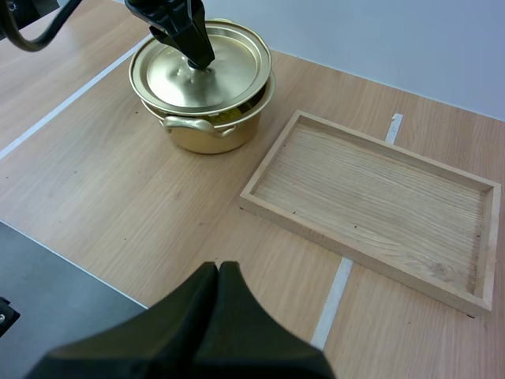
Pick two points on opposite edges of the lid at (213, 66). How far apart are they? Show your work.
Real span ≈ 16.4 cm
Endpoints: (136, 91), (268, 49)
Span in pixels = √((268 - 136)² + (91 - 49)²) = 139 px
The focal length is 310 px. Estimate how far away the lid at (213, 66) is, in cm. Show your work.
Distance = focal length · real span / span in pixels = 310 · 16.4 / 139 = 36.6 cm
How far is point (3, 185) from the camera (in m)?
0.37
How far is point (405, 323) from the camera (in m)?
0.29
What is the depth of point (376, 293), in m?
0.31
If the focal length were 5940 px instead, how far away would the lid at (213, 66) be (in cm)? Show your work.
Distance = focal length · real span / span in pixels = 5940 · 16.4 / 139 = 700.8 cm
